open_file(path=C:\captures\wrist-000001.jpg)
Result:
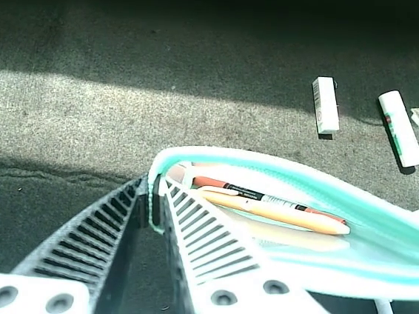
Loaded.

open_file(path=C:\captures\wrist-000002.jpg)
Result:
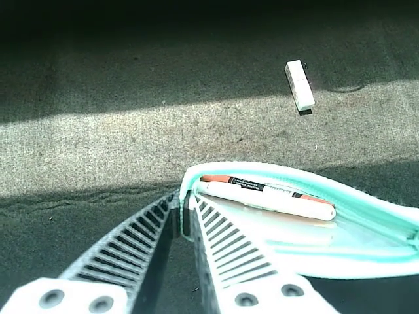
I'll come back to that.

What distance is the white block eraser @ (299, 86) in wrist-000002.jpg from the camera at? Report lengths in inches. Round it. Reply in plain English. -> I'd say 13 inches.
